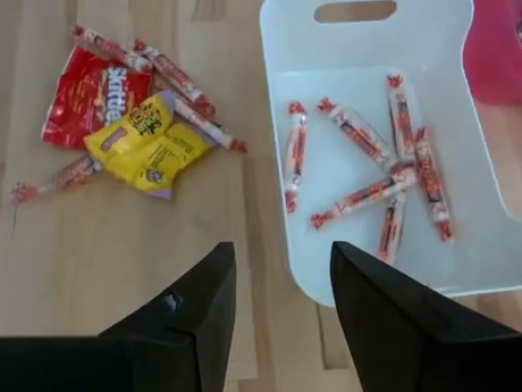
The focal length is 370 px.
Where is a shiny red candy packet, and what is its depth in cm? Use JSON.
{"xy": [99, 91], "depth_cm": 28.3}
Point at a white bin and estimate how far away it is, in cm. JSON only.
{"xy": [329, 59], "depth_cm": 29.2}
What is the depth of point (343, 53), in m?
0.29
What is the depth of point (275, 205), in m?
0.27
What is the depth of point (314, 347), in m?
0.24
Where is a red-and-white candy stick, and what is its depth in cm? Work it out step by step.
Pixel: (385, 189)
Opposite edges: (312, 224), (414, 173)
Size in the image = sqrt((414 - 312)**2 + (224 - 173)**2) = 114 px
Real size ~ 8.0 cm
Distance from the camera = focal length * real size / size in the image = 370 * 8.0 / 114 = 26.0 cm
